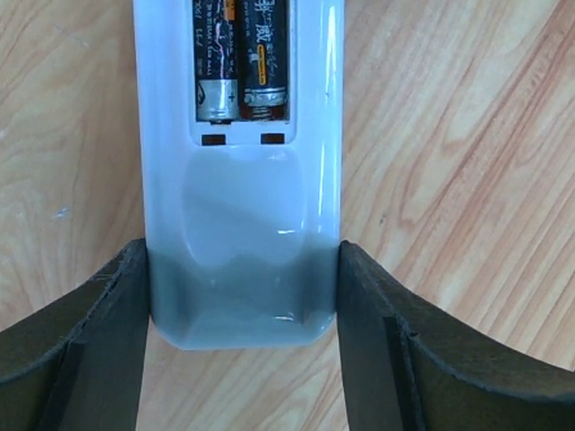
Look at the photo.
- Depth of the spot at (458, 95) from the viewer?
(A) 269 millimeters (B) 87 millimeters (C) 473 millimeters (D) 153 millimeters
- (D) 153 millimeters
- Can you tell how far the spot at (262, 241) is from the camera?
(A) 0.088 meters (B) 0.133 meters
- (B) 0.133 meters
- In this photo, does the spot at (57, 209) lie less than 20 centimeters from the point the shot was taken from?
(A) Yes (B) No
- (A) Yes
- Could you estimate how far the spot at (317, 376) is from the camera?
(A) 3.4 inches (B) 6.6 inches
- (B) 6.6 inches
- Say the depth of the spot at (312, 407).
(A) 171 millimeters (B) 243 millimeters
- (A) 171 millimeters
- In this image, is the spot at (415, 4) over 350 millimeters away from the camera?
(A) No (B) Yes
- (A) No
